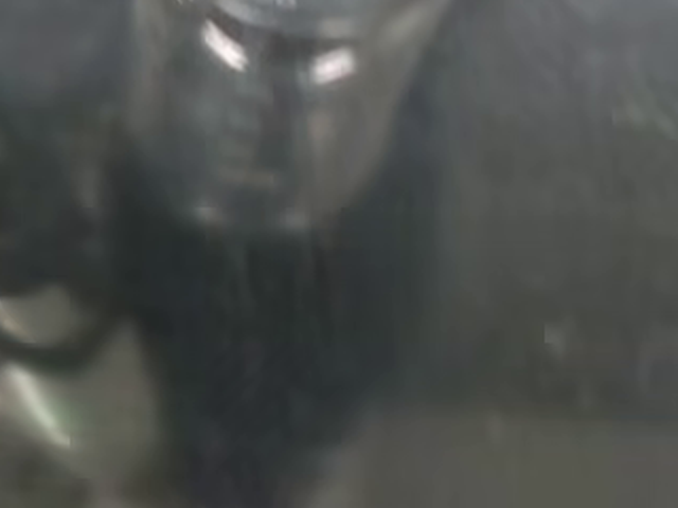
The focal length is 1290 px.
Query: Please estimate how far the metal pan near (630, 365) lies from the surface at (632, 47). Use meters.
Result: 0.05 metres.
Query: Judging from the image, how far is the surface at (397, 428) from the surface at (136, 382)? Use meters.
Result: 0.03 metres.
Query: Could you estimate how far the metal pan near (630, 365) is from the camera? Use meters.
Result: 0.18 metres.
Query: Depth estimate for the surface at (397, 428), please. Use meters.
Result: 0.17 metres.
